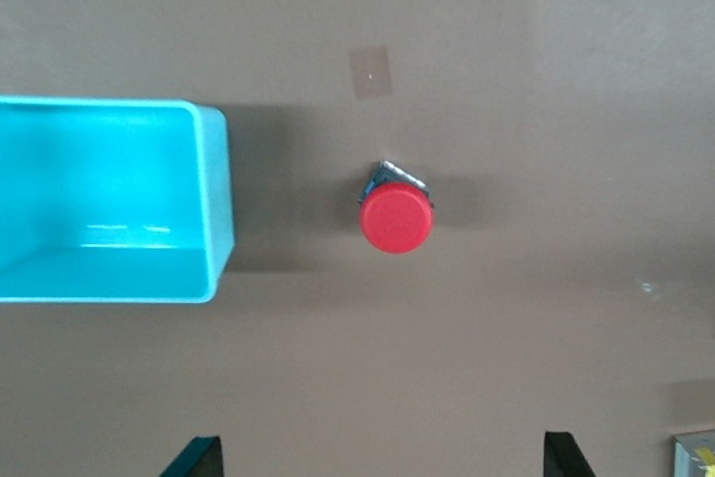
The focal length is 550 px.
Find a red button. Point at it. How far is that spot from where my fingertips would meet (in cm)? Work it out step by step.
Where the fingertips would meet: at (386, 447), depth: about 16.4 cm
Red button: at (396, 211), depth: about 28.6 cm
Ahead = object depth - fingertip depth = 28.6 - 16.4 = 12.2 cm
Right of the fingertips: about -0.3 cm
Down from the fingertips: about -7.8 cm
Distance = sqrt(ahead^2 + right^2 + down^2) = sqrt(12.2^2 + (-0.3)^2 + (-7.8)^2) = 14.5 cm
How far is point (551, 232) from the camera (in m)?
0.375
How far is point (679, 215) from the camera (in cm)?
37.8
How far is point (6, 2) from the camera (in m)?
0.310
